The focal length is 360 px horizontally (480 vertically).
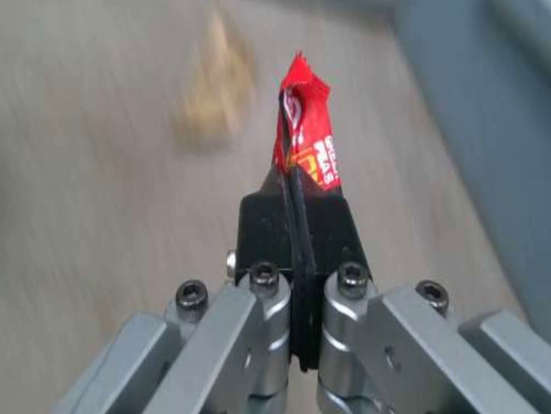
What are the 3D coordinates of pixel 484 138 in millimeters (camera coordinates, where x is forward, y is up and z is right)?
(535, 76, 306)

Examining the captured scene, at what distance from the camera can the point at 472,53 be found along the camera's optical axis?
22.30 inches

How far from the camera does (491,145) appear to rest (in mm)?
520

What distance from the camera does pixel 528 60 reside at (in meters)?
0.46

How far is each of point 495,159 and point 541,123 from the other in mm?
78

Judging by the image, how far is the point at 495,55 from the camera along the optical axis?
1.692ft

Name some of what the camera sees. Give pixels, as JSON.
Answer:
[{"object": "red wrapper", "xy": [306, 136]}]

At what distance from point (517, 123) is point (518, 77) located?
45 millimetres

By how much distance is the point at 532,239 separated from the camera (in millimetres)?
450

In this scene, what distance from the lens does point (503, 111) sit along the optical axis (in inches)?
19.65

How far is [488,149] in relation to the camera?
527 millimetres

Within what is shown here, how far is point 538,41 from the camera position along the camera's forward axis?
44.4cm

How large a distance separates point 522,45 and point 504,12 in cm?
6.0

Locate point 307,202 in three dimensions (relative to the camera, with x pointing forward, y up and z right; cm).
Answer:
(12.2, 0.1, 1.1)
